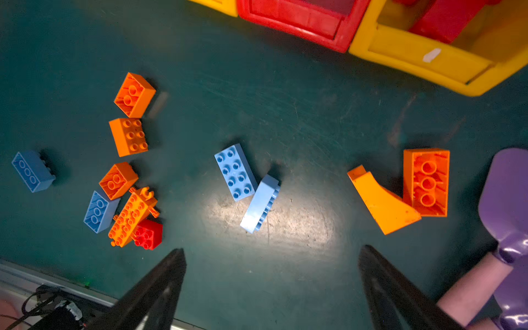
Operator: Is the separation between the orange rectangular plastic brick at x=426, y=163 and the tool tip below 29cm? Return JSON.
Robot: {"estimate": true}
Operator: alignment move for the adjoining yellow bin at x=468, y=65? In cm, please. Round it. Return JSON. Positive means right and up.
Robot: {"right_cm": 17, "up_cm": 8}
Operator: the depth at the adjoining yellow bin at x=468, y=65? In cm, please. Round it. Return JSON.
Robot: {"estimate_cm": 15}
